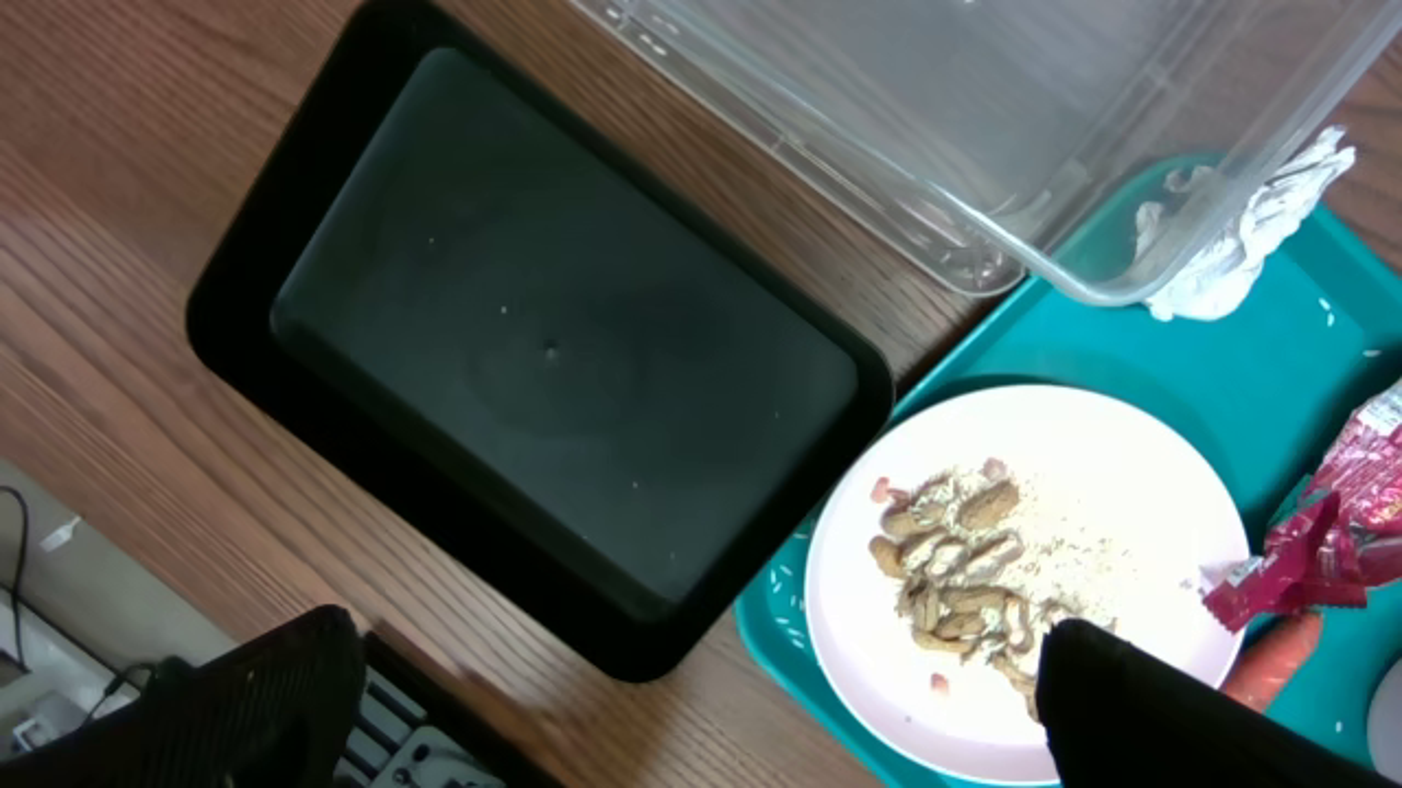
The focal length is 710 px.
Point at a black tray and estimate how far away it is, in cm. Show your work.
Location: (498, 325)
Edge pixels: (276, 151), (779, 542)
Apparent size = √((779 - 276)² + (542 - 151)²) = 637 px
Actual size ≈ 27.2 cm
Depth = focal length × actual size / apparent size = 710 × 27.2 / 637 = 30.3 cm
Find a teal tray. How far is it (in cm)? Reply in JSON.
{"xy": [1254, 379], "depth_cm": 30.3}
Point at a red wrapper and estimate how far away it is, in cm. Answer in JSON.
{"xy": [1330, 557], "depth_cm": 29.1}
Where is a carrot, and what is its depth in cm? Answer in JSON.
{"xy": [1282, 649], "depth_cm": 30.6}
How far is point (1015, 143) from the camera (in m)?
0.299
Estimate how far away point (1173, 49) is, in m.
0.287
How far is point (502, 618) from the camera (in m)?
0.363
